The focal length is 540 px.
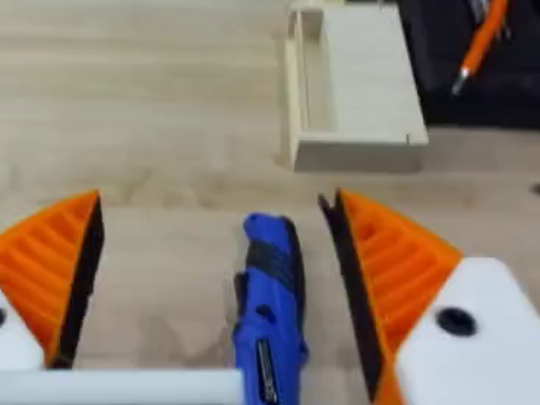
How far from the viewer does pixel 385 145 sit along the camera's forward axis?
482 mm

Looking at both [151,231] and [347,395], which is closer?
[347,395]

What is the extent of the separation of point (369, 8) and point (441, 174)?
0.626ft

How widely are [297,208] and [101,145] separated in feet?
0.655

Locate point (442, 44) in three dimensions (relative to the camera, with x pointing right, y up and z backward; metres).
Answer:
(0.167, 0.155, -0.538)

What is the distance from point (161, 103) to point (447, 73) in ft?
0.912

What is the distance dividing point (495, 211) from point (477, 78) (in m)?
0.122

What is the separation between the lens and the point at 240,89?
0.561 m

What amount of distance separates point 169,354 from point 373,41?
35.5cm

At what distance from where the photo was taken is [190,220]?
47.7 cm

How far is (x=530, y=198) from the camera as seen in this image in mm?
524

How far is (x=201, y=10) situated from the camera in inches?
24.47

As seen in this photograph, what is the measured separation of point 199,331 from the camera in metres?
0.429

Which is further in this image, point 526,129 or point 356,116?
point 526,129

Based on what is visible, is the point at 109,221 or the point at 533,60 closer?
the point at 109,221

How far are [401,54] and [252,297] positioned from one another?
0.286 m

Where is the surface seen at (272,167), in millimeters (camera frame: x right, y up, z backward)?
(2, 34, -515)

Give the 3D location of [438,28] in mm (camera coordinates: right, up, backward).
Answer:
(167, 175, -550)

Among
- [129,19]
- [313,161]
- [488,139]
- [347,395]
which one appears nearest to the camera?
[347,395]

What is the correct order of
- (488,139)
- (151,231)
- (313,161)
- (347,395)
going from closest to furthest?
(347,395)
(151,231)
(313,161)
(488,139)

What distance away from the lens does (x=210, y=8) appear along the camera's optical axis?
0.625 meters

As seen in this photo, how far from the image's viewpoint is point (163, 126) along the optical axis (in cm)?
52.8

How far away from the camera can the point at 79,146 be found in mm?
506
